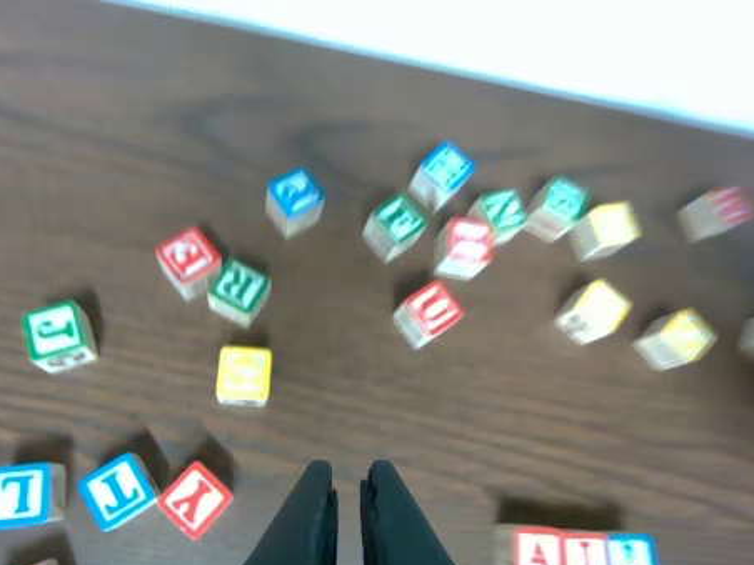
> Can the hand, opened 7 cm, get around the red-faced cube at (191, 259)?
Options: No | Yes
Yes
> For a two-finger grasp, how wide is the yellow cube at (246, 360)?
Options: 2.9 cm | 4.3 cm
2.9 cm
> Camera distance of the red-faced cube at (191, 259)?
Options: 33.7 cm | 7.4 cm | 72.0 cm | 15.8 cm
33.7 cm
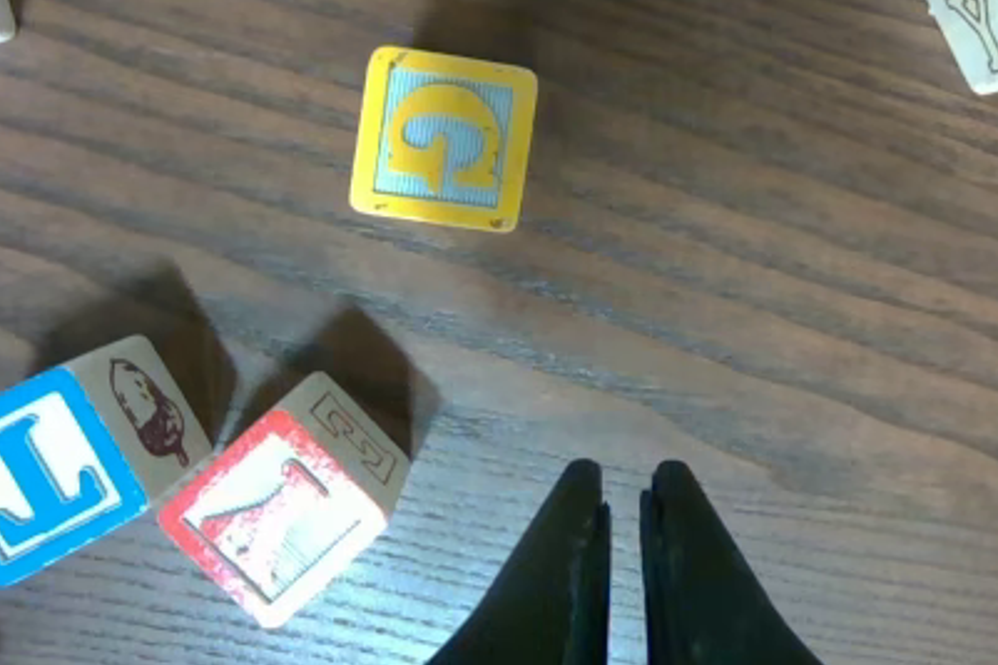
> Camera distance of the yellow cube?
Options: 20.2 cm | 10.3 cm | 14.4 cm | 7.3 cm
14.4 cm
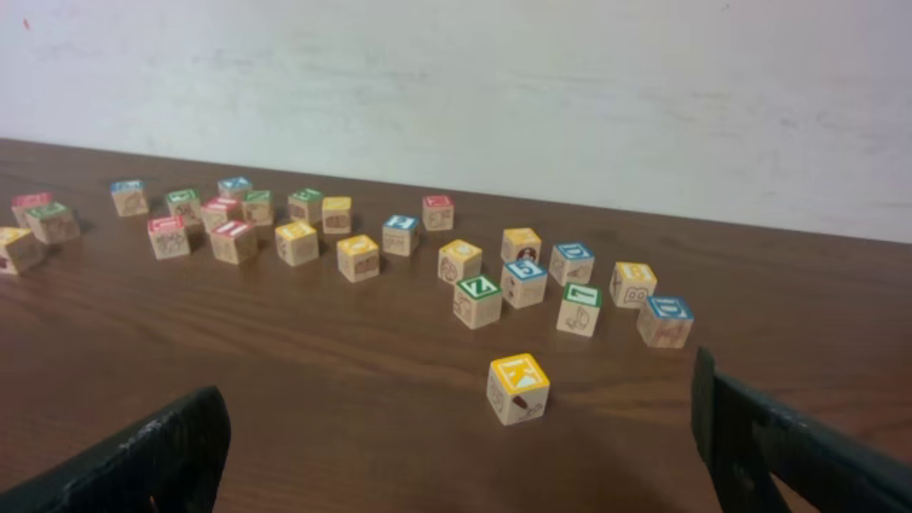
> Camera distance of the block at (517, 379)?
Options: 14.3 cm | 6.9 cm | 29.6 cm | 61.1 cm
29.6 cm
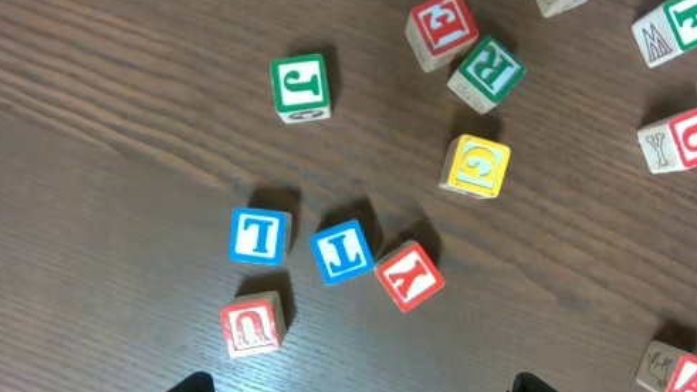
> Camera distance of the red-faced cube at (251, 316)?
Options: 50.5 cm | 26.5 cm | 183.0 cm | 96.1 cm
26.5 cm
